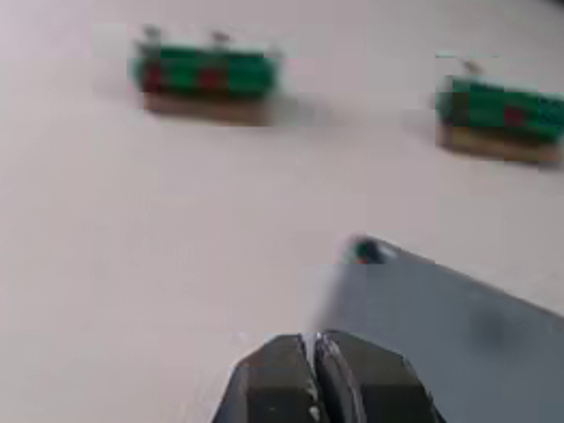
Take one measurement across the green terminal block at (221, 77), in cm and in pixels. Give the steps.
Real size ≈ 4.9 cm
Endpoints: (131, 66), (278, 85)
Apparent size = √((278 − 131)² + (85 − 66)²) = 148 px
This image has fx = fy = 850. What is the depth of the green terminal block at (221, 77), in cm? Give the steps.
Distance = focal length × real size / apparent size = 850 × 4.9 / 148 = 28.1 cm
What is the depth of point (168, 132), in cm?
27.8
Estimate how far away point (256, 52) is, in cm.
28.2
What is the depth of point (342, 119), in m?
0.30
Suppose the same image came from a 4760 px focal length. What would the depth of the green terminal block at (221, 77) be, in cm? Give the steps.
Distance = focal length × real size / apparent size = 4760 × 4.9 / 148 = 157.6 cm
